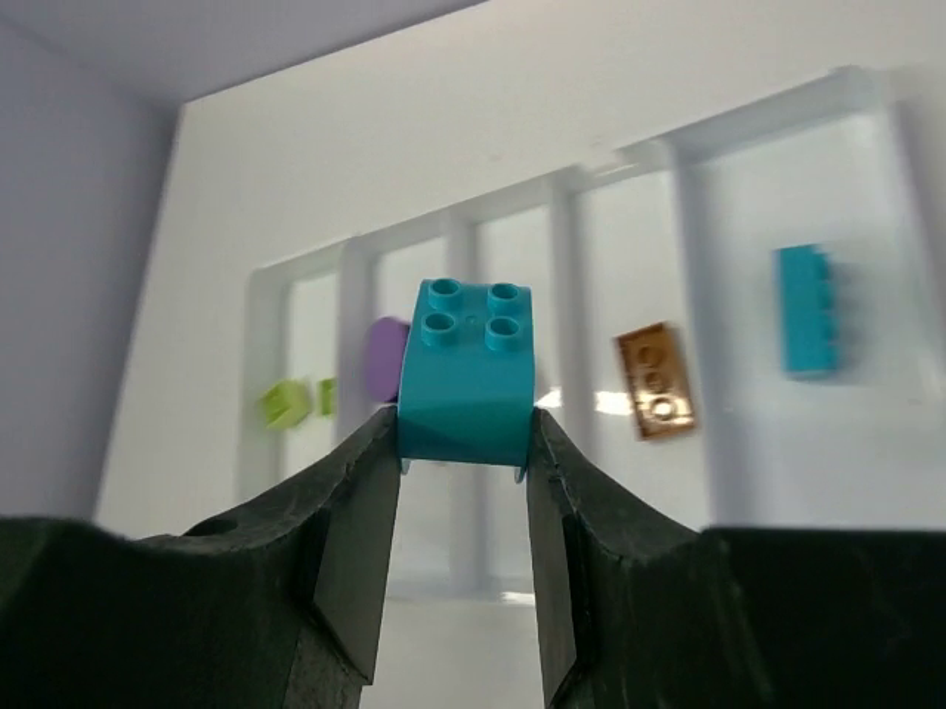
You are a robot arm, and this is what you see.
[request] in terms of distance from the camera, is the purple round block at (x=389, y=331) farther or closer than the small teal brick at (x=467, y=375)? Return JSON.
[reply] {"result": "farther"}
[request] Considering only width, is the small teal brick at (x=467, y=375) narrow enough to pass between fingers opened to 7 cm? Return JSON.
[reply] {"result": true}
